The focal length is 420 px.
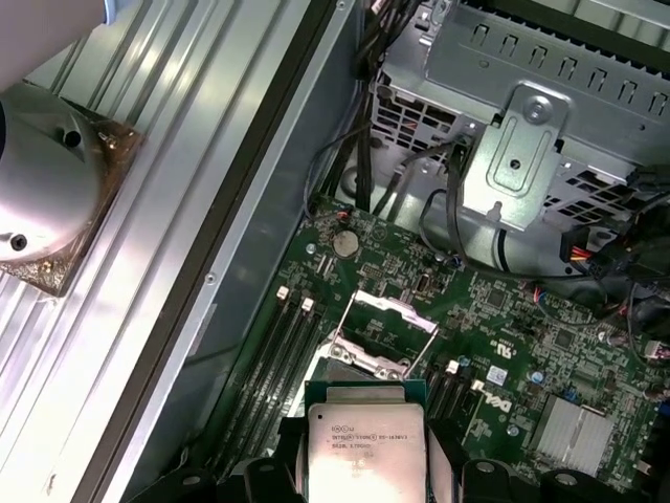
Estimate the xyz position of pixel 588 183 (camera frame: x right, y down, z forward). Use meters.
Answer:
(0.163, -0.047, 0.264)

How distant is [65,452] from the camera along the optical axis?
0.343 m

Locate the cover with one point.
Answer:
[389, 312]

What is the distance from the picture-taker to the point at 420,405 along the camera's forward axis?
14.7 cm

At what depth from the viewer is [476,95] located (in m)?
0.250

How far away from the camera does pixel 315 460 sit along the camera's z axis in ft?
0.466

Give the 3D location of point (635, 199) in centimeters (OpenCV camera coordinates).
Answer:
(18.8, -3.6, 25.6)

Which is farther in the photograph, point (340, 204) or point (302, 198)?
point (340, 204)

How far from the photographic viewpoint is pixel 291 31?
1.218ft

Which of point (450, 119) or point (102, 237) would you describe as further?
point (102, 237)

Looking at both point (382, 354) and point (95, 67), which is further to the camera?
point (95, 67)

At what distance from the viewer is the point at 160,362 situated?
174 millimetres

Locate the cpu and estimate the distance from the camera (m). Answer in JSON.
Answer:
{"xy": [361, 445], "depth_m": 0.142}

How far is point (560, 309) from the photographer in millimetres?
314

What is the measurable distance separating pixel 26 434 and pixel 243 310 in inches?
9.30

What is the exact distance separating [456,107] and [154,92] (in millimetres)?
273

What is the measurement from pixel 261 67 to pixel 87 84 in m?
0.161

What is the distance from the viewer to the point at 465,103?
0.252 meters

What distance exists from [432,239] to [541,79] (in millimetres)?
132
